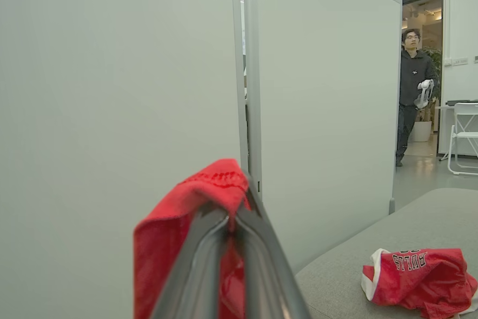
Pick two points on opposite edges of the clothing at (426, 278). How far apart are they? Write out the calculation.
Real span ≈ 10.5 cm
Edges: (416, 309), (436, 249)
Span in the image = √((436 - 416)² + (309 - 249)²) = 63 px
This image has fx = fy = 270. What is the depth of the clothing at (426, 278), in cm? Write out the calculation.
Distance from the camera = focal length × real span / span in the image = 270 × 10.5 / 63 = 45.0 cm
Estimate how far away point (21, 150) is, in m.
0.44
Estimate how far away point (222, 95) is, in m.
0.68
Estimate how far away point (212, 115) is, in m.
0.67
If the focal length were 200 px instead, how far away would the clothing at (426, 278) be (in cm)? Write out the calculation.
Distance from the camera = focal length × real span / span in the image = 200 × 10.5 / 63 = 33.3 cm
